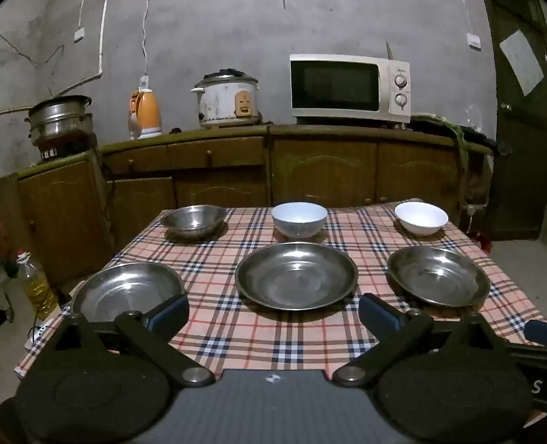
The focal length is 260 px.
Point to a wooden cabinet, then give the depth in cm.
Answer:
(276, 165), 91.5 cm

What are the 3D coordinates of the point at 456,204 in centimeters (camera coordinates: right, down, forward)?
(72.7, -8.0, 86.9)

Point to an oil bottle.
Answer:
(36, 283)

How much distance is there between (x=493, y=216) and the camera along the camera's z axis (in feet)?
4.441

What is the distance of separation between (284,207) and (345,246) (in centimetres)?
17.6

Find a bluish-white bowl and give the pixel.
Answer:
(299, 219)

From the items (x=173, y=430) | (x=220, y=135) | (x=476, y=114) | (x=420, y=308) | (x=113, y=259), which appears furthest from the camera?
(x=476, y=114)

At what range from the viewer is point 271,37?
1.147 meters

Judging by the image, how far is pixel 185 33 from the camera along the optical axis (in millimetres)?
1159

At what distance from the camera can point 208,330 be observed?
357mm

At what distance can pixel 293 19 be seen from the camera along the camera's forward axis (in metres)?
1.095

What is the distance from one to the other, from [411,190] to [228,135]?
2.269ft

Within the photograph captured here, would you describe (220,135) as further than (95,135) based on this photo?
No

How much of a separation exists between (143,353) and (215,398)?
33 millimetres

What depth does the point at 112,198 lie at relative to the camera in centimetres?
103.6

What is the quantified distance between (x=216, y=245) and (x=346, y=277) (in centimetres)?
30.6

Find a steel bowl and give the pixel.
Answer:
(194, 220)

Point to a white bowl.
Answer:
(421,218)

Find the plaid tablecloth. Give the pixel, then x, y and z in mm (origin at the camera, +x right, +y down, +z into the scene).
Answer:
(276, 334), at (4, 158, 347)

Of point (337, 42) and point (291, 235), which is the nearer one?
point (291, 235)

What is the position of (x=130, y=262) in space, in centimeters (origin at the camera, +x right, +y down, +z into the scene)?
(-31.5, 8.6, 51.4)

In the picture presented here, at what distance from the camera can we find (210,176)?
95.9cm

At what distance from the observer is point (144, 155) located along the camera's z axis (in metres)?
0.941
